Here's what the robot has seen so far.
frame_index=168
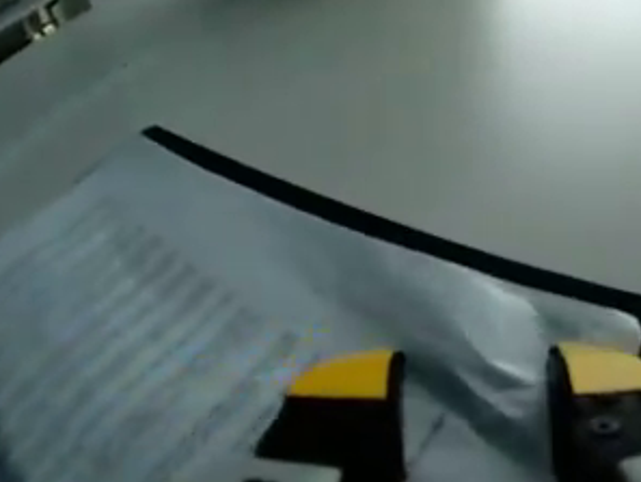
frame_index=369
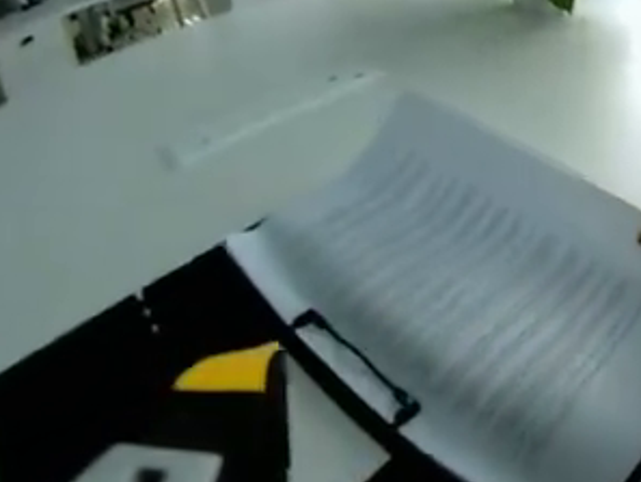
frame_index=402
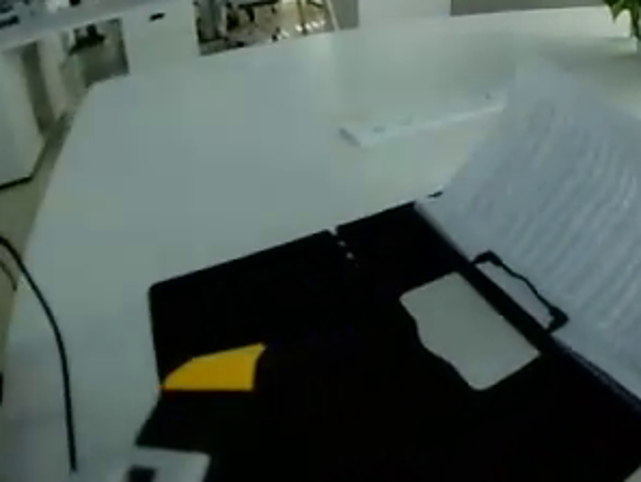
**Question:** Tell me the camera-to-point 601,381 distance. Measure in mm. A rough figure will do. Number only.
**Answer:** 246

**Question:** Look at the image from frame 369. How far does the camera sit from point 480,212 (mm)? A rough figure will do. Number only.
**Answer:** 312

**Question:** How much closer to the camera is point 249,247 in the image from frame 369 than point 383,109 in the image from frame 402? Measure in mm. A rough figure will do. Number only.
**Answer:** 305

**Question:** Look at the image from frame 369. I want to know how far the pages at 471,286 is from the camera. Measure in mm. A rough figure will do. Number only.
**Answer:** 270

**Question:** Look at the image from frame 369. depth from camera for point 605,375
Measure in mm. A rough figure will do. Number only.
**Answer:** 201

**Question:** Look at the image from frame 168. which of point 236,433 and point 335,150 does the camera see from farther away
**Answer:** point 335,150

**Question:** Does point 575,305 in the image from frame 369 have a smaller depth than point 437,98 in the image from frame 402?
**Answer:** Yep.

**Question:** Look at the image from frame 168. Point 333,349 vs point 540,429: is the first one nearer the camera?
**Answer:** Nope.

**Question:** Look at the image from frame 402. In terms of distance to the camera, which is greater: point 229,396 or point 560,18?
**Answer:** point 560,18

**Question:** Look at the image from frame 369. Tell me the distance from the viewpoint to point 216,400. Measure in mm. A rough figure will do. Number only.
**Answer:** 93

